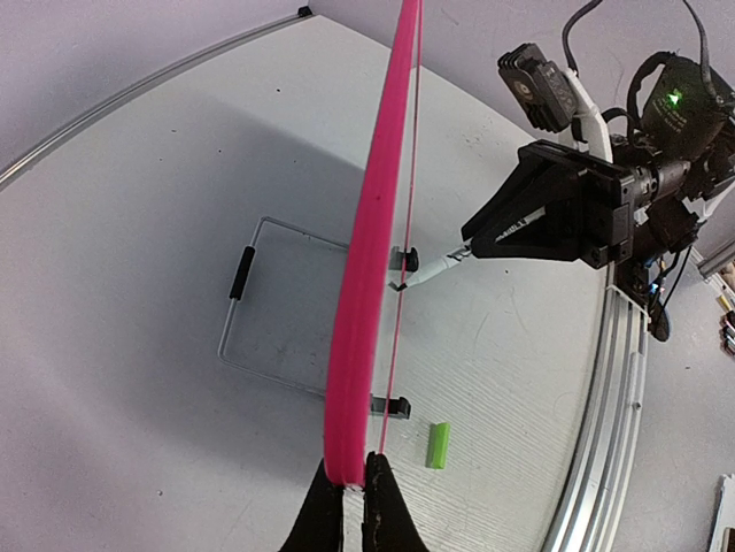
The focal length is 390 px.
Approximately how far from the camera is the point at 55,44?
32.0 cm

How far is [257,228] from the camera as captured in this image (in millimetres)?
393

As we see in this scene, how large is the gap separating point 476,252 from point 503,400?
20.4 centimetres

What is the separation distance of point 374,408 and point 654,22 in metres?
0.703

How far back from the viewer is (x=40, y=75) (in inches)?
12.96

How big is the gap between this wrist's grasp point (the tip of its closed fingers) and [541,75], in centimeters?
21.8

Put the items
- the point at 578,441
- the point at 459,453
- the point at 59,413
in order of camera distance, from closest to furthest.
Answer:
the point at 59,413, the point at 459,453, the point at 578,441

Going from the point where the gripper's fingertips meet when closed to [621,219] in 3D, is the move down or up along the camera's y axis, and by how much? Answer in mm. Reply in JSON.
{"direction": "up", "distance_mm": 84}

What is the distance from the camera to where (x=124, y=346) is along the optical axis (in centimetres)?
29.3

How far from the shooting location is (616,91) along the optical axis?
1.759 ft

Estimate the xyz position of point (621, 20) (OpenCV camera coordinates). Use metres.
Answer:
(0.433, -0.408, 0.449)

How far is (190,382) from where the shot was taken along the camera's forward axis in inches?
11.67

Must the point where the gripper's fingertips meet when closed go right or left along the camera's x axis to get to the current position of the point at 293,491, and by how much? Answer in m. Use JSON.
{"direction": "left", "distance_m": 0.052}

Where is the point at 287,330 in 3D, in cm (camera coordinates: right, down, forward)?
(-6.3, 5.5, 34.6)

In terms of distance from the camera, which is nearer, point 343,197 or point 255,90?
point 343,197

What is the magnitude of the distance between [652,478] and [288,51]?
2.756 ft

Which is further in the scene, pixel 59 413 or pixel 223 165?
pixel 223 165

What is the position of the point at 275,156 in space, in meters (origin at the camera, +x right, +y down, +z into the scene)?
(-0.100, -0.135, 0.451)

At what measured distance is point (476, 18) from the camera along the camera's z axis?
0.591 m

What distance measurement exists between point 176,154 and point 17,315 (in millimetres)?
252

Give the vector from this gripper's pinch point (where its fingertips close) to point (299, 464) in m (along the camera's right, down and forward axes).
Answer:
(-0.048, 0.106, 0.194)

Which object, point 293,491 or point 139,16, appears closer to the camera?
point 293,491

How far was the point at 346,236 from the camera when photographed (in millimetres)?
417

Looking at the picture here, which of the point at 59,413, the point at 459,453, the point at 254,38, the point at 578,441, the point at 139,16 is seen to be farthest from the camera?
the point at 254,38

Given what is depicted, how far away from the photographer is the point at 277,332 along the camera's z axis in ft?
1.119

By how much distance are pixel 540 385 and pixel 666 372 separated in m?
0.267
